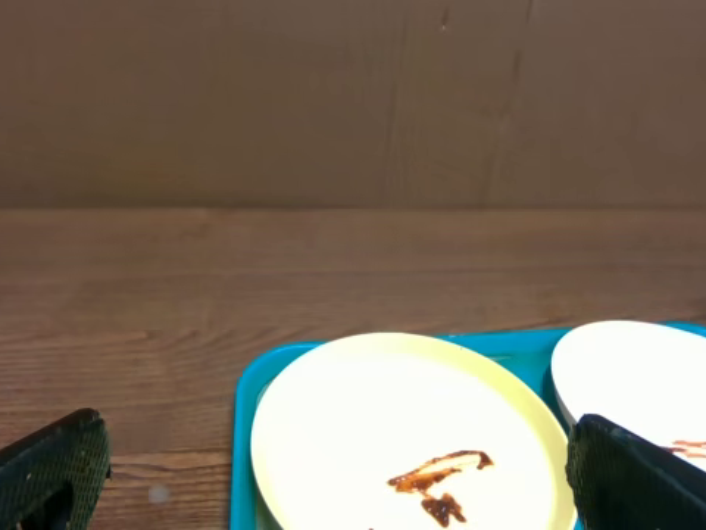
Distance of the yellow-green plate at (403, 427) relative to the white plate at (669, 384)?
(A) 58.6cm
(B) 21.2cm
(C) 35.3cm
(B)
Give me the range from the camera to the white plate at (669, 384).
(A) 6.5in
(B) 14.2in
(B)
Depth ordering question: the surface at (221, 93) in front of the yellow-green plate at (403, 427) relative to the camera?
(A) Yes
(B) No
(B)
